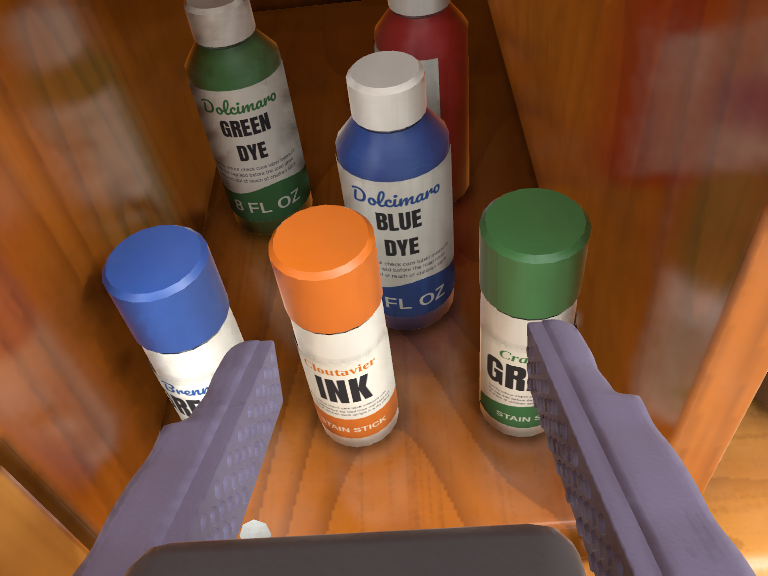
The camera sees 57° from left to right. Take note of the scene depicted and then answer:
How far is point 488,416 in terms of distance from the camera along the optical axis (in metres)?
0.310

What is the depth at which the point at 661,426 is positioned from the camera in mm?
235

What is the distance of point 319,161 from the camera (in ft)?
1.502

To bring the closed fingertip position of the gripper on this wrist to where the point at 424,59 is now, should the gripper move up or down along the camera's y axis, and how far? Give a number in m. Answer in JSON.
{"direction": "up", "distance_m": 0.129}

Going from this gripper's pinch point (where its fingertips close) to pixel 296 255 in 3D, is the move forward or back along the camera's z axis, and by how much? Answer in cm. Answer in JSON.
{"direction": "forward", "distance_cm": 6.8}

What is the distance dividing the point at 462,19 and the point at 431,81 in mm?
34

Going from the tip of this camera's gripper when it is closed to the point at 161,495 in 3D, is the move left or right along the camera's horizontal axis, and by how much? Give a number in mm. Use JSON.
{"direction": "left", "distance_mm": 39}

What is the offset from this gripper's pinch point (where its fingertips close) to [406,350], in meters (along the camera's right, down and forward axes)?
(0.007, 0.013, 0.181)

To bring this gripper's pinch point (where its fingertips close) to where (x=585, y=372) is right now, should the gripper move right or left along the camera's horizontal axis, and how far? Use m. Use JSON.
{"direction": "right", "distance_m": 0.035}

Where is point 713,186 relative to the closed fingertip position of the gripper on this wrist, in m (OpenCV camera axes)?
(0.080, -0.044, 0.011)

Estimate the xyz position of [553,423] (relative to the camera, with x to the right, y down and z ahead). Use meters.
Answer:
(0.032, 0.026, 0.133)

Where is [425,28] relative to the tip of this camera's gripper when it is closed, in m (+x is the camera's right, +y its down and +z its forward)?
(0.016, -0.142, 0.170)

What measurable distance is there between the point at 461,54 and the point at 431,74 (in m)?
0.019

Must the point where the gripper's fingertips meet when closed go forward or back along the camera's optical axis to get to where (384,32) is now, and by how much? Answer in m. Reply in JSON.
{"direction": "forward", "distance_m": 0.179}

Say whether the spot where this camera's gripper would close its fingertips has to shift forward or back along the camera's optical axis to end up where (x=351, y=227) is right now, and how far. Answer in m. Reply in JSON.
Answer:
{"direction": "forward", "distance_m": 0.075}

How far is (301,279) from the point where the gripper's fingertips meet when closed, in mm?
74

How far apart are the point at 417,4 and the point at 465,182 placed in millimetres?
114

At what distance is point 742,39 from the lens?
15.7cm

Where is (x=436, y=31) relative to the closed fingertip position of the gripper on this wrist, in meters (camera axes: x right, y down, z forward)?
(0.021, -0.141, 0.170)

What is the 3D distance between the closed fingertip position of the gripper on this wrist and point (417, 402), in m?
0.164
